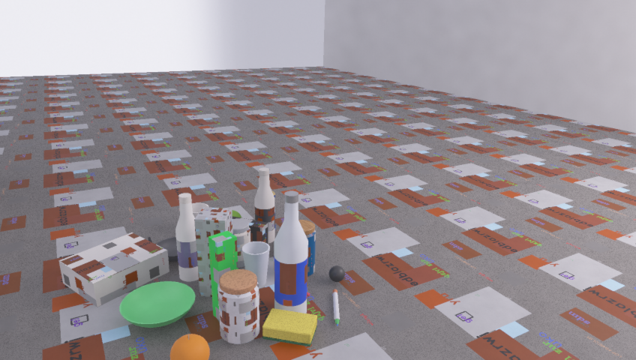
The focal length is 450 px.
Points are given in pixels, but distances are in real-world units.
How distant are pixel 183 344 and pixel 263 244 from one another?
1.209 feet

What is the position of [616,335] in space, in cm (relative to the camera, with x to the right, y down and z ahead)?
(67.5, 35.2, 102.2)

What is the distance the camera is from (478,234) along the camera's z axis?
148.4 cm

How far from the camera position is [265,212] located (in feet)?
4.425

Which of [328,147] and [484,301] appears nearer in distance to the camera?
[484,301]

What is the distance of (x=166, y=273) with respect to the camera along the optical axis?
1212 mm

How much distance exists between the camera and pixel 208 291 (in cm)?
111.3

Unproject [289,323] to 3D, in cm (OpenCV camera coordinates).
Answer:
(-6.3, 31.2, 98.0)

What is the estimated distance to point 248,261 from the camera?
3.715 ft

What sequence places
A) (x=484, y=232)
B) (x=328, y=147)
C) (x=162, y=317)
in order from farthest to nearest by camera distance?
(x=328, y=147) > (x=484, y=232) > (x=162, y=317)

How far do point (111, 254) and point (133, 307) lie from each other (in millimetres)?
191

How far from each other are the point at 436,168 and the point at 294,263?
51.61 inches

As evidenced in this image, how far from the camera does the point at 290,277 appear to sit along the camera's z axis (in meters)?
0.998

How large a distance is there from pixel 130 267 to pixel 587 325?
1.103 m

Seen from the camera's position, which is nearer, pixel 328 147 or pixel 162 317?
pixel 162 317

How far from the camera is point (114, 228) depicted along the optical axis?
145.4cm

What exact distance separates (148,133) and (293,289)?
1.882 m

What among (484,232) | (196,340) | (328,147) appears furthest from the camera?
(328,147)

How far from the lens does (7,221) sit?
1.479 meters

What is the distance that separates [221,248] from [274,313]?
192mm

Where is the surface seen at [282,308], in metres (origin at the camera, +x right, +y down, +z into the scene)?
(-0.081, 0.294, 1.032)

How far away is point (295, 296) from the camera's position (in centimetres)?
101.9
